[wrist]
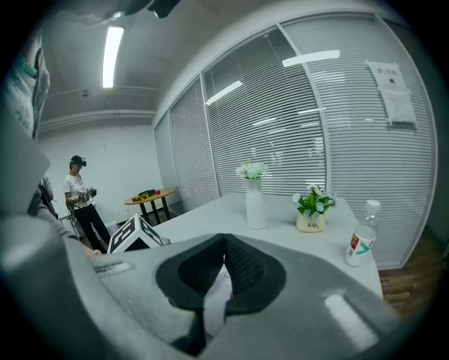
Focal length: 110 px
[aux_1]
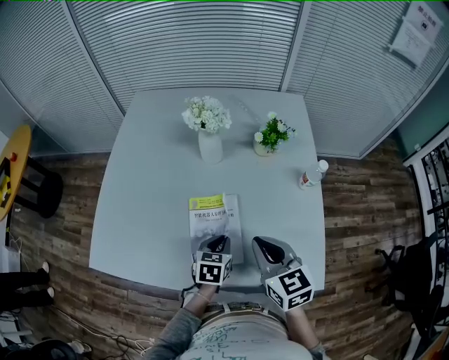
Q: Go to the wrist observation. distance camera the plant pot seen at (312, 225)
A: About 0.333 m.
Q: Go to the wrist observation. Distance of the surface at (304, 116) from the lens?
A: Roughly 0.601 m.
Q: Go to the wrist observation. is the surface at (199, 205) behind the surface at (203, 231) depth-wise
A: yes
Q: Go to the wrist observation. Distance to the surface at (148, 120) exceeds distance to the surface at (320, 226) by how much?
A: Estimated 2.184 m.
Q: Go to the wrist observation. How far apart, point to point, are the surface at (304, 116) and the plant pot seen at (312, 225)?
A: My estimate is 0.735 m.
